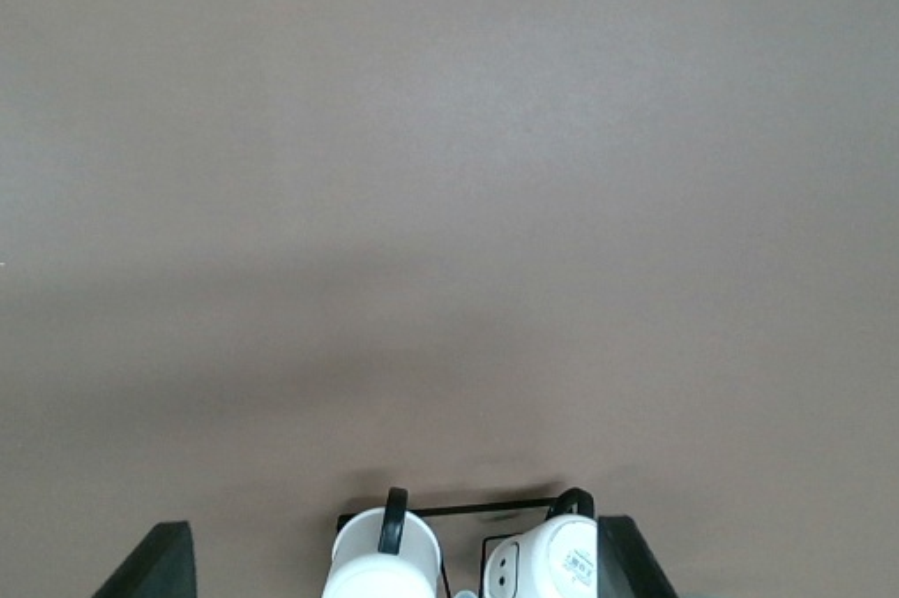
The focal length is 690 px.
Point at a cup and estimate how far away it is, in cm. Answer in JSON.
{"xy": [380, 588], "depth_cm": 50.1}
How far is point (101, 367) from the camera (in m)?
0.627
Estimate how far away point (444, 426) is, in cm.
64.5
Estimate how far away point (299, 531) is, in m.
0.660
